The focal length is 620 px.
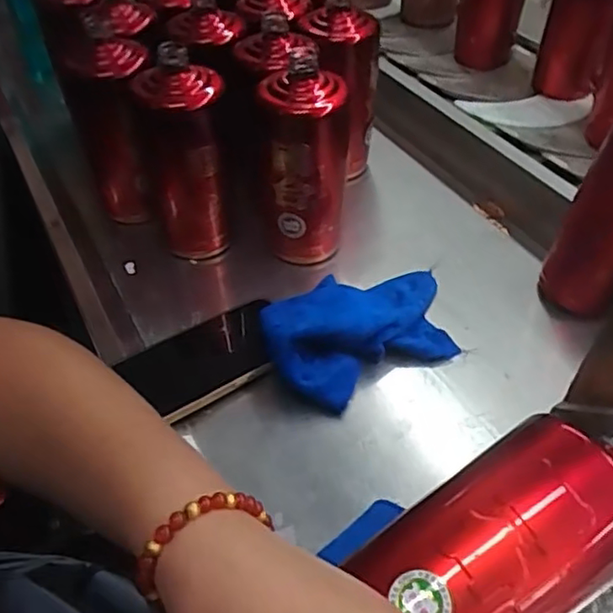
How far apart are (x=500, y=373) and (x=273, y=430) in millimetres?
198

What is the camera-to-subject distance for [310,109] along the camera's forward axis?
501 mm

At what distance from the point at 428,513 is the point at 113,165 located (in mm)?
474

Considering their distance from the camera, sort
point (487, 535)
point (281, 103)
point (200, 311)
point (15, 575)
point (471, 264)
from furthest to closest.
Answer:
point (471, 264), point (200, 311), point (281, 103), point (15, 575), point (487, 535)

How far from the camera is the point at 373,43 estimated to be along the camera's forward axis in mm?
607

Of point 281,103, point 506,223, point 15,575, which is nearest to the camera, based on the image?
point 15,575

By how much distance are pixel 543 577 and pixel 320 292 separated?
0.978ft

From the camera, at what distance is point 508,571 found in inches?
11.00

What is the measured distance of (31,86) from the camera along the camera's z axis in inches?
33.04

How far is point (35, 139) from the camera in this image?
2.464 ft

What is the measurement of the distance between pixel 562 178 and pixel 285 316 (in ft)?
1.18

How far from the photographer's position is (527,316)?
57.5 cm

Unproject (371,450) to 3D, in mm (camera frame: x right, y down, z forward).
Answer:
(50, 110, 468)

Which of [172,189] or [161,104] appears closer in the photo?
[161,104]

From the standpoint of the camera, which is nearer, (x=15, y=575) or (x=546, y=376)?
(x=15, y=575)

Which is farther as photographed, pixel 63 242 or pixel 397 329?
pixel 63 242

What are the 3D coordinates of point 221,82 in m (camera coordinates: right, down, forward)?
(-0.075, -0.196, 0.538)

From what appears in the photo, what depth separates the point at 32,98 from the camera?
824mm

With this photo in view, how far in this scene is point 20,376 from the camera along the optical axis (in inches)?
12.20

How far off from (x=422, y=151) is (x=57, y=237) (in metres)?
0.47

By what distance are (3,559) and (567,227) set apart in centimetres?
52.7

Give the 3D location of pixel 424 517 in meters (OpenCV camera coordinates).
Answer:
(0.060, 0.107, 0.314)

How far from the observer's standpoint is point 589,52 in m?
0.70
